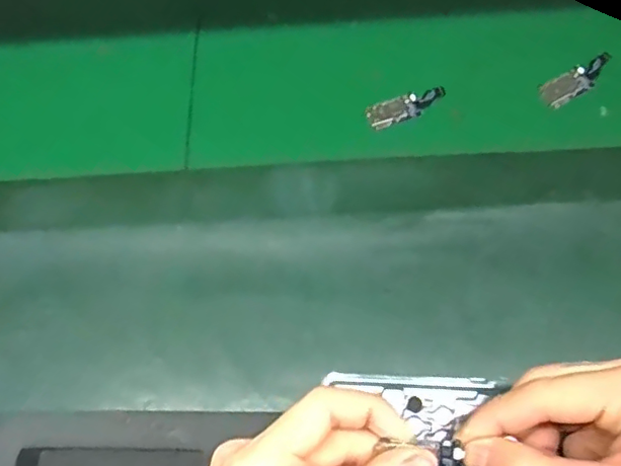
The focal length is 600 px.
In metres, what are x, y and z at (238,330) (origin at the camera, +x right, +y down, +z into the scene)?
(-0.045, 0.062, 0.379)

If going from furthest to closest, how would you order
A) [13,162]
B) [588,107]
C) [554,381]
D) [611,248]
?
[13,162]
[588,107]
[611,248]
[554,381]

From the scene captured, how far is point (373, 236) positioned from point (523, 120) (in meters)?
0.141

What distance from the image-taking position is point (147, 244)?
16.07 inches

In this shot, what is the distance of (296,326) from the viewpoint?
373 millimetres

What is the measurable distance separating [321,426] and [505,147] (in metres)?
0.251

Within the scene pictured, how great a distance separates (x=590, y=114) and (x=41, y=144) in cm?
46.1

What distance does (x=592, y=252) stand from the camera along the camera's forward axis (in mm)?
368

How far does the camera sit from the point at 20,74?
0.541 metres

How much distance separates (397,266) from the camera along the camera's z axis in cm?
37.8

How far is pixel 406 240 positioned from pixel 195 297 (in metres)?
0.142

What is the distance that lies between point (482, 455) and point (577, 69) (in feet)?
1.003

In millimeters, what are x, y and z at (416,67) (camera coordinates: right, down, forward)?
(80, -125, 446)

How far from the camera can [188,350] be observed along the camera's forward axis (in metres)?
0.381

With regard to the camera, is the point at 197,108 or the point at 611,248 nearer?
the point at 611,248

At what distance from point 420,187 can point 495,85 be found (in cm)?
10.3

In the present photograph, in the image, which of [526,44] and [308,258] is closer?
[308,258]

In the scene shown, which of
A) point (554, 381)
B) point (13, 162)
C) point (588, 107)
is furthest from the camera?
point (13, 162)

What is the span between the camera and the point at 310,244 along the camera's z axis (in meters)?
0.390

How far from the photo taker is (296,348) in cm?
36.8

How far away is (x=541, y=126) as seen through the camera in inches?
16.28

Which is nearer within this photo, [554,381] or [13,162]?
[554,381]

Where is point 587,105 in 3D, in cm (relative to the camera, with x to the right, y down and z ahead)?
(19.8, -9.1, 41.6)
